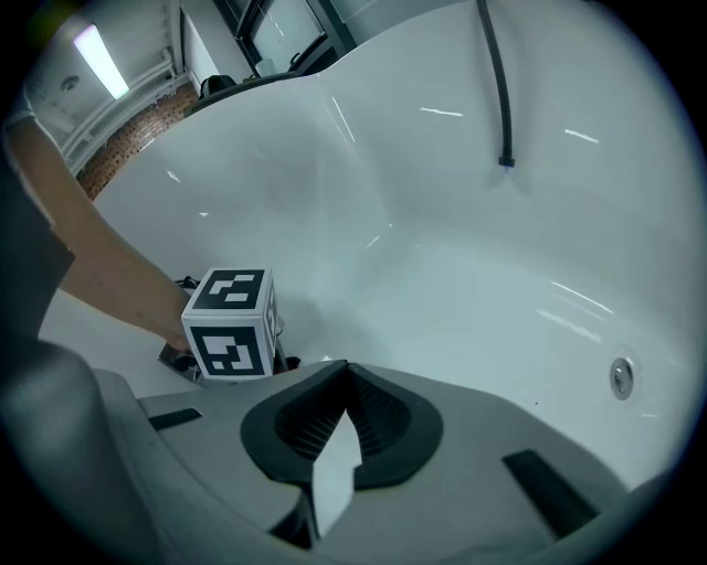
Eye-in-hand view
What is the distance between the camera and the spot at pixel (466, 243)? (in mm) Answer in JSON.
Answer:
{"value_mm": 267}
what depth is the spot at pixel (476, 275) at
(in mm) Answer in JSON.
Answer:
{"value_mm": 244}
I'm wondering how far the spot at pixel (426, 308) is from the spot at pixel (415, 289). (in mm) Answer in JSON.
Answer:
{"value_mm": 40}
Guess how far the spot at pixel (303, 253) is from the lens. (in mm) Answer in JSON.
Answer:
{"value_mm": 285}
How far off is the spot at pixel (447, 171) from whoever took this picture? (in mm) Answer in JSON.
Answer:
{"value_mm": 229}
